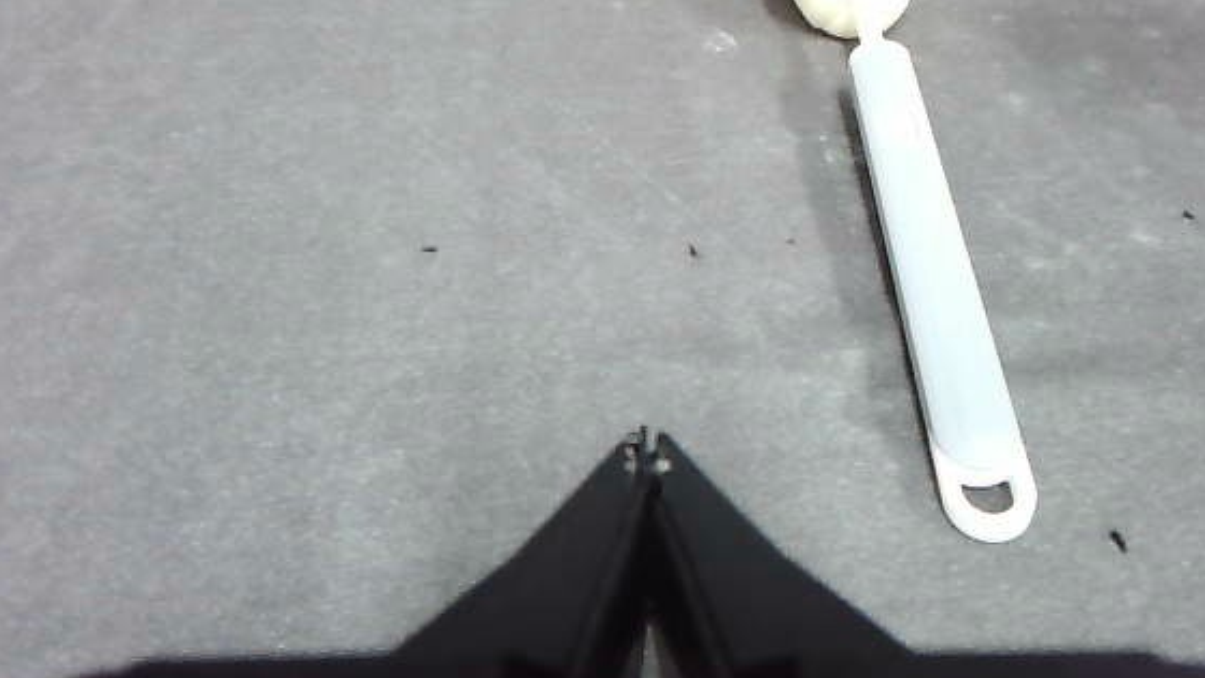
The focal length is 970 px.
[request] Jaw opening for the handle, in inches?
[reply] Approx. 0.7 in.
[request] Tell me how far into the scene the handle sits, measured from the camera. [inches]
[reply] Approx. 8.6 in.
